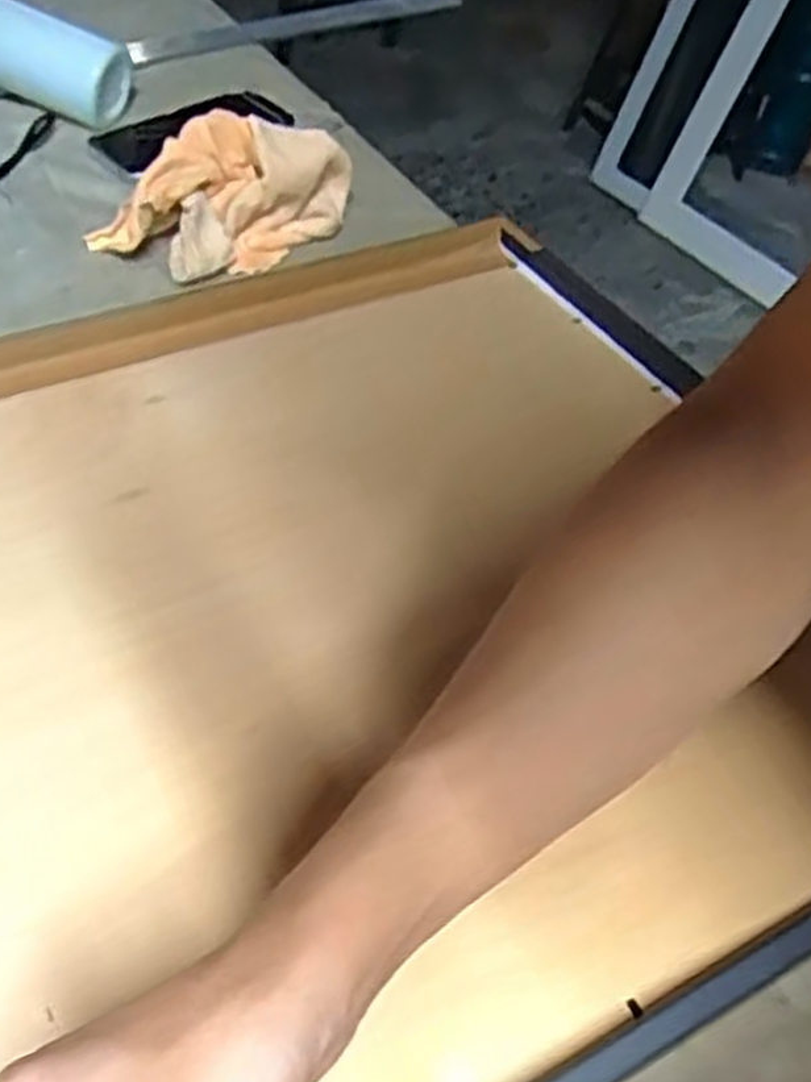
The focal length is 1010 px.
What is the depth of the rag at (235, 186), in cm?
73.9
